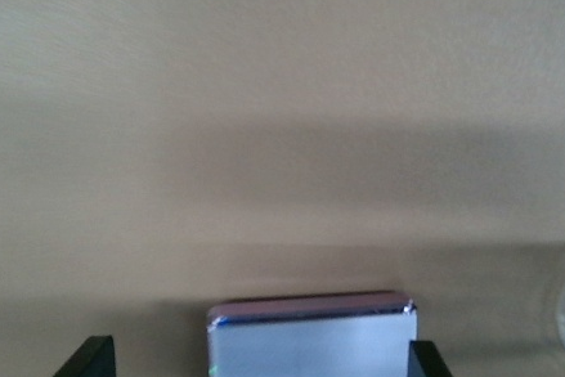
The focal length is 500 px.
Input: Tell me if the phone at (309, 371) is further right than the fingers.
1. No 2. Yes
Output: 2
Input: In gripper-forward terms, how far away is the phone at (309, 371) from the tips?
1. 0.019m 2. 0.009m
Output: 1
